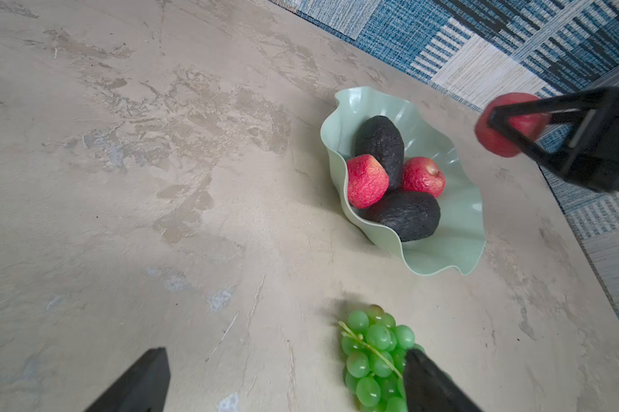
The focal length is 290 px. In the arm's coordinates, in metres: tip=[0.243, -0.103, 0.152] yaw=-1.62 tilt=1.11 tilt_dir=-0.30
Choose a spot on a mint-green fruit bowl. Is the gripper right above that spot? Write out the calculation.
Mint-green fruit bowl: at (453, 248)
Spot straight below the gripper: (192, 390)
Error right in the picture: about 0.256 m
Error up in the picture: about 0.126 m
Picture right, in the arm's axes = (cos(yaw), sin(yaw)) = (cos(-1.62), sin(-1.62)) = (-0.049, -0.999)
Picture up, in the arm's axes = (-sin(yaw), cos(yaw)) = (0.999, -0.049)
Move = error right * picture right + error up * picture up = 0.256 * (-0.049, -0.999) + 0.126 * (0.999, -0.049) = (0.113, -0.262) m
Target = tip + move = (0.243, -0.103) + (0.113, -0.262) = (0.356, -0.365) m
Distance to move = sqrt(0.113^2 + (-0.262)^2) = 0.285 m
Lined up (within 0.02 m)? 0.285 >= 0.02, so no
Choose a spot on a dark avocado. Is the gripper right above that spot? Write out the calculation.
Dark avocado: at (378, 141)
Spot straight below the gripper: (192, 390)
Error right in the picture: about 0.164 m
Error up in the picture: about 0.232 m
Picture right, in the arm's axes = (cos(yaw), sin(yaw)) = (cos(-1.62), sin(-1.62)) = (-0.049, -0.999)
Picture up, in the arm's axes = (-sin(yaw), cos(yaw)) = (0.999, -0.049)
Move = error right * picture right + error up * picture up = 0.164 * (-0.049, -0.999) + 0.232 * (0.999, -0.049) = (0.224, -0.175) m
Target = tip + move = (0.243, -0.103) + (0.224, -0.175) = (0.467, -0.278) m
Distance to move = sqrt(0.224^2 + (-0.175)^2) = 0.284 m
Lined up (within 0.02 m)? 0.284 >= 0.02, so no
